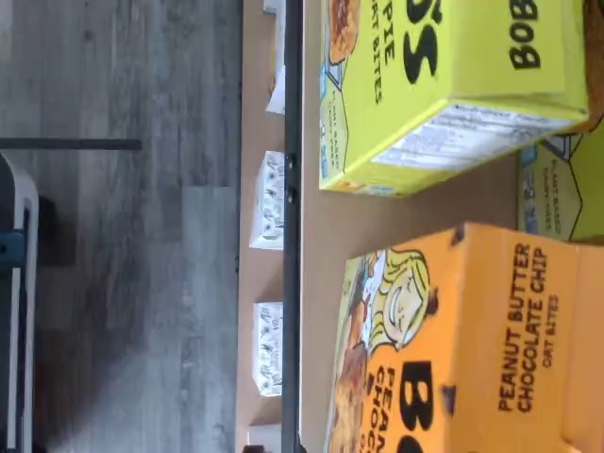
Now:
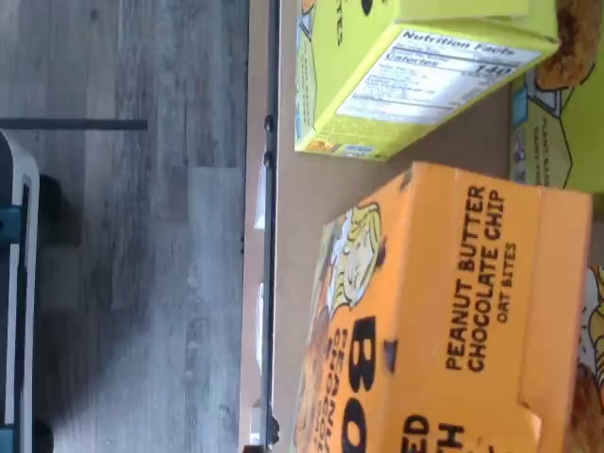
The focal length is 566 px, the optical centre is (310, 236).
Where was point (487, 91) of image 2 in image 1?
[515, 147]
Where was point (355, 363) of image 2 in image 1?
[408, 403]
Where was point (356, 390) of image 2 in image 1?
[411, 428]
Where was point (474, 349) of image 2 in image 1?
[523, 392]
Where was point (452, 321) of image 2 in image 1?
[503, 367]
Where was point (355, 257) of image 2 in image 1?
[396, 299]
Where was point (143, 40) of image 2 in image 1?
[137, 61]
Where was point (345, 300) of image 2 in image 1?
[389, 340]
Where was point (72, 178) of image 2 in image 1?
[66, 198]
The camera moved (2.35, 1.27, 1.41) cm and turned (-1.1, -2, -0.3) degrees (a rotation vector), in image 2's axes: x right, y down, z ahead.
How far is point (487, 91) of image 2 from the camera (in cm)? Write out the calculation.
Match in image 1: (515, 147)
Lens distortion: small
Corrected for the turn = (515, 147) rotated by (1.1, 2, 0.3) degrees = (539, 136)
Shift in x = 539 − 487 = 52 px
Pixels from centre = 539 − 310 = 229 px
Depth = (focal length × move right − pixels from centre × move ahead) ÷ shift = (566 × 2.35 − 229 × 1.41) ÷ 52 = (1330.1 − 322.89) ÷ 52 = 1007.21 ÷ 52 = 19.4 cm
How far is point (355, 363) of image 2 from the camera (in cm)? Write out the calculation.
Match in image 1: (408, 403)
Lens distortion: small
Corrected for the turn = (408, 403) rotated by (1.1, 2, 0.3) degrees = (427, 393)
Shift in x = 427 − 355 = 72 px
Pixels from centre = 427 − 310 = 117 px
Depth = (focal length × move right − pixels from centre × move ahead) ÷ shift = (566 × 2.35 − 117 × 1.41) ÷ 72 = (1330.1 − 164.97) ÷ 72 = 1165.13 ÷ 72 = 16.2 cm
